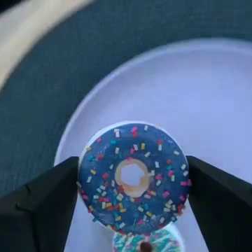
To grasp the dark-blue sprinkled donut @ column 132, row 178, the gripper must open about 4.6 cm.
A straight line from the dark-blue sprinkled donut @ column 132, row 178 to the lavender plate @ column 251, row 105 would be 11.5 cm long.
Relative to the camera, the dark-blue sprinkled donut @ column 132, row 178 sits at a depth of 9.6 cm.
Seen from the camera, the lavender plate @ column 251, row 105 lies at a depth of 15.9 cm.
